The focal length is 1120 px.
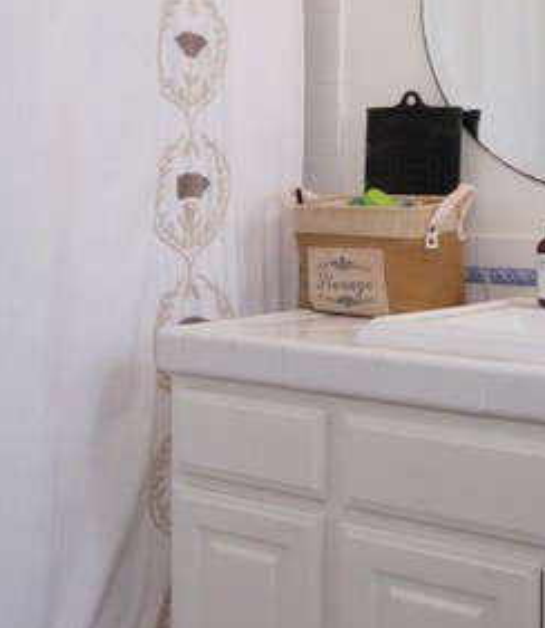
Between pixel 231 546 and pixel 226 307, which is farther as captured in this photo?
pixel 226 307

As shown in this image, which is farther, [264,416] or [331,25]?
[331,25]

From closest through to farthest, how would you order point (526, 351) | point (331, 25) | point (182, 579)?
1. point (526, 351)
2. point (182, 579)
3. point (331, 25)

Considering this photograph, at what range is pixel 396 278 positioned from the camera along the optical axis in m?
1.94

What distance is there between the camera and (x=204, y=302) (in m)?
2.01

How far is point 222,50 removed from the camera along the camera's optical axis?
6.65ft

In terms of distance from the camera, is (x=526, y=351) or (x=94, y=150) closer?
(x=526, y=351)

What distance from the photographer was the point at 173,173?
193 centimetres

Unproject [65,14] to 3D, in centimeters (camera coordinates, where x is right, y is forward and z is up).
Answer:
(-32, 172, 46)

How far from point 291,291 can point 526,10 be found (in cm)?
69

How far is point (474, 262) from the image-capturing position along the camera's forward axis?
2.09 meters

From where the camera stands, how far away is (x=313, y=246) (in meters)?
2.02

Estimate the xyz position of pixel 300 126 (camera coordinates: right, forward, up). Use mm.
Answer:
(55, 2233, 373)

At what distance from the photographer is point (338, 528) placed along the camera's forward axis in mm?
1576

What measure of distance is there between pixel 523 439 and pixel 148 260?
76 centimetres

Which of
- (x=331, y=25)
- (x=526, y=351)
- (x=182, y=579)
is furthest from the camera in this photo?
(x=331, y=25)

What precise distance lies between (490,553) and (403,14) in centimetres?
116

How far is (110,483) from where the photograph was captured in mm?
1830

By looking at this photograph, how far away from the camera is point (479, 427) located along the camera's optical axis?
4.70 ft

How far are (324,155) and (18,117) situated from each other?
813 millimetres

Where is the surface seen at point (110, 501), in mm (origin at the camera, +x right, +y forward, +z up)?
(-267, 1828, -309)

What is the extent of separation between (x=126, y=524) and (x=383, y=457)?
547 millimetres

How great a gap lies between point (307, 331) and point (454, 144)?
53 centimetres
